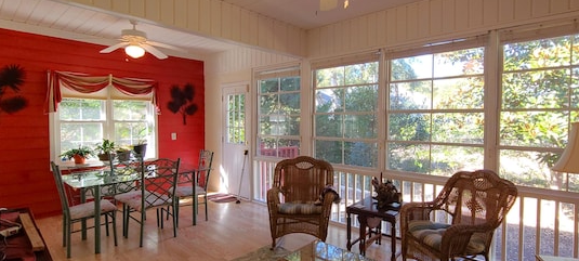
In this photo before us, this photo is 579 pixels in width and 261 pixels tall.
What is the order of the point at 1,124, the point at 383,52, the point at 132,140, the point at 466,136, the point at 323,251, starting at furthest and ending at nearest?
the point at 132,140 → the point at 1,124 → the point at 383,52 → the point at 466,136 → the point at 323,251

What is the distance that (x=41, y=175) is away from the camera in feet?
15.2

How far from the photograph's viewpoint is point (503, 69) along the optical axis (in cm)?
275

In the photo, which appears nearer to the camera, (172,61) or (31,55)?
(31,55)

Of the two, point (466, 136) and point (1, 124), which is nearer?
point (466, 136)

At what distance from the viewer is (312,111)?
4.40 meters

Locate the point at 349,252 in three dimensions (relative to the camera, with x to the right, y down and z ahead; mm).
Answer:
(443, 902, 2288)

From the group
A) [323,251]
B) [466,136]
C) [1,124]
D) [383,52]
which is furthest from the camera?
[1,124]

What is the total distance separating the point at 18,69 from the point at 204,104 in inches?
108

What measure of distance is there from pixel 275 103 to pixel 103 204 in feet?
8.60

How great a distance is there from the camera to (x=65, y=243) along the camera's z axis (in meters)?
3.58

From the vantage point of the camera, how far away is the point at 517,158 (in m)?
2.70

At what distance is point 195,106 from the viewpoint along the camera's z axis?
20.4 feet

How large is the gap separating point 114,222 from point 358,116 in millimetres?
3030

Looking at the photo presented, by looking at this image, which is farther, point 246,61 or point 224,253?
point 246,61

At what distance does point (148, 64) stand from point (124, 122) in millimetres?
1075

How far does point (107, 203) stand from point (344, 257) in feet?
9.07

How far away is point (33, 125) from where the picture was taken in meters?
4.57

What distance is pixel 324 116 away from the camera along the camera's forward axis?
4.27 meters

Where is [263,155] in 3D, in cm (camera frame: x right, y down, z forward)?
(-41, 41, 520)

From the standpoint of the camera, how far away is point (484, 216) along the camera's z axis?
8.36 ft

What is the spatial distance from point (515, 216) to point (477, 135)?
80 centimetres

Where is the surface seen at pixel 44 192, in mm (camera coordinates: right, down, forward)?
(-3427, 870, 4670)
